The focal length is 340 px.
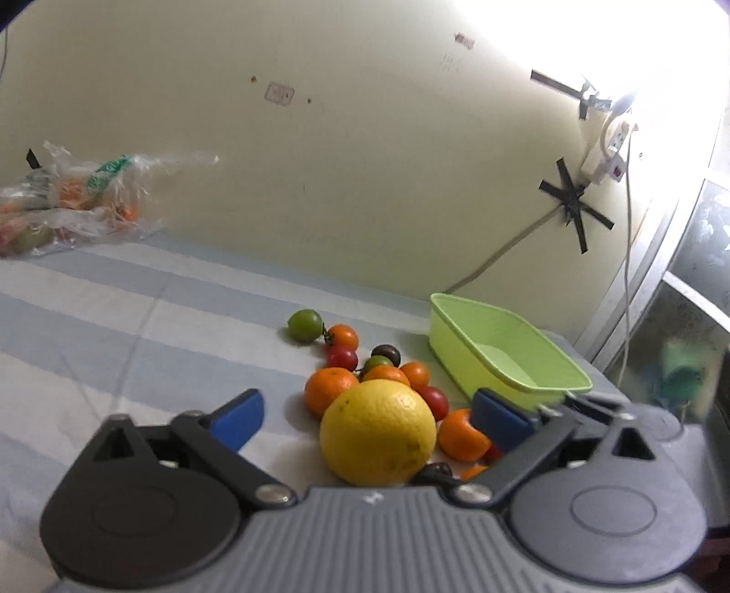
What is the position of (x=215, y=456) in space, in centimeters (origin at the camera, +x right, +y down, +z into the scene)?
(-3.9, 3.5, 7.1)

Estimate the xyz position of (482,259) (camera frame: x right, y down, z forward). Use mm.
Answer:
(178, -88, 532)

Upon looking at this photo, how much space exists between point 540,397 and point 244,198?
0.409 metres

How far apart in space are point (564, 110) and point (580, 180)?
132 millimetres

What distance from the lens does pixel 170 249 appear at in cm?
35.6

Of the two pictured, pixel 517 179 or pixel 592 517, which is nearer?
pixel 592 517

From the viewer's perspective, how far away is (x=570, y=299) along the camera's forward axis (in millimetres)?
630

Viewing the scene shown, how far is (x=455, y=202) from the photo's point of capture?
471 millimetres

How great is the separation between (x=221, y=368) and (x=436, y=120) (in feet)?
1.308

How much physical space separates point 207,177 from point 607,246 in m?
0.735

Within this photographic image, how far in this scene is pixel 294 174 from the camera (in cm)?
40.1

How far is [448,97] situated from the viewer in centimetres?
38.5

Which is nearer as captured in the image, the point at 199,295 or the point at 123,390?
the point at 123,390

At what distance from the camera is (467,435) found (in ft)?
0.736

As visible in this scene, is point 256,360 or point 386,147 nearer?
point 256,360

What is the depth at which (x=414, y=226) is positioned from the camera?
0.478 meters

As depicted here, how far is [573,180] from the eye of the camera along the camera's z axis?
48.4cm

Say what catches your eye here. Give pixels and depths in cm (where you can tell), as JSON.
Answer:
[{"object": "green tomato", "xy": [305, 325], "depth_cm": 29.1}, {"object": "mandarin", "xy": [331, 390]}, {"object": "lime-green tub", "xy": [507, 349], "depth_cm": 44.1}]
